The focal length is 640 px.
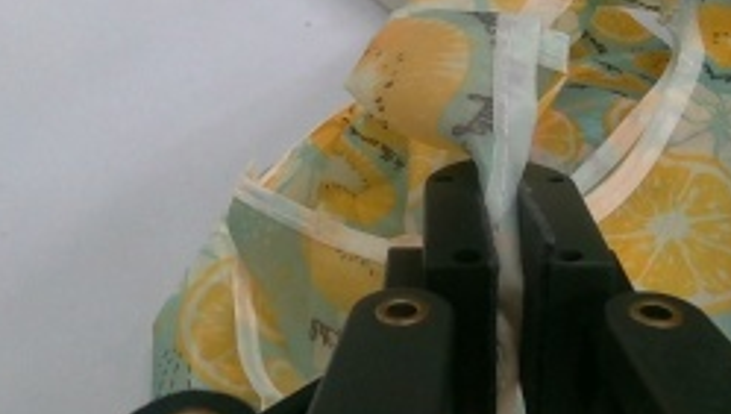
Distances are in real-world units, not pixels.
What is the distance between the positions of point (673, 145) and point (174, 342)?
15.8 centimetres

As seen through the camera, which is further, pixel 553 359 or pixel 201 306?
pixel 201 306

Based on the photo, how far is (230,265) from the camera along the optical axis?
216 millimetres

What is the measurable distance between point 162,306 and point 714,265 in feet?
0.548

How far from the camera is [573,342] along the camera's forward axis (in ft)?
0.268

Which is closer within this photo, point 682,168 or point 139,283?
point 682,168

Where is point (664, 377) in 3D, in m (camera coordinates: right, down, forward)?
(0.030, 0.017, 0.061)

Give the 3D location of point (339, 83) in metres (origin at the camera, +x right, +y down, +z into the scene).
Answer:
(-0.011, -0.058, 0.308)

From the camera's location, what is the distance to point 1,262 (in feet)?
0.789

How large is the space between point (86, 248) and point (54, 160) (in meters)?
0.046

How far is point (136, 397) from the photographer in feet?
0.701

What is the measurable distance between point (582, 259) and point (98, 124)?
0.247 metres

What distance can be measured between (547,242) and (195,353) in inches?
5.73

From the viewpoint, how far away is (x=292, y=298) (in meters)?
0.180

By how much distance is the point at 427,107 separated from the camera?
0.127 meters

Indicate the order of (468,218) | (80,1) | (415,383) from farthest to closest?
(80,1)
(468,218)
(415,383)

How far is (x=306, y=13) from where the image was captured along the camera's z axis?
33.7 centimetres

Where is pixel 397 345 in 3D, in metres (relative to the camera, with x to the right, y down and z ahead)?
(0.004, 0.015, 0.070)

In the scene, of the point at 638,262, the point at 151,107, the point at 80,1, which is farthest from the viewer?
the point at 80,1

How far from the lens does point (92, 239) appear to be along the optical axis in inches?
9.78

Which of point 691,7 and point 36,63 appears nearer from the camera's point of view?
point 691,7

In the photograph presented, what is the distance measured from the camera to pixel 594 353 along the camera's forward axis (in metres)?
0.078

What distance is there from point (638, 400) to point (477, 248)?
31mm
